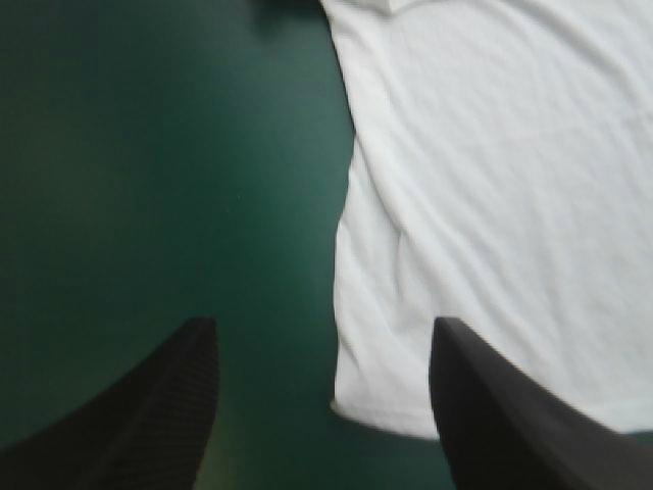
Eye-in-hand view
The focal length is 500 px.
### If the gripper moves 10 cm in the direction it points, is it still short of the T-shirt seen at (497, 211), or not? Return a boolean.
True

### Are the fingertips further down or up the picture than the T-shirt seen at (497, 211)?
Down

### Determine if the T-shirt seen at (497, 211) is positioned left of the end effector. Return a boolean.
False

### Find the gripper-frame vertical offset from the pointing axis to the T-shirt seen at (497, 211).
Down by 5.0 cm

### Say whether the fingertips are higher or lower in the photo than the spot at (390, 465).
Higher

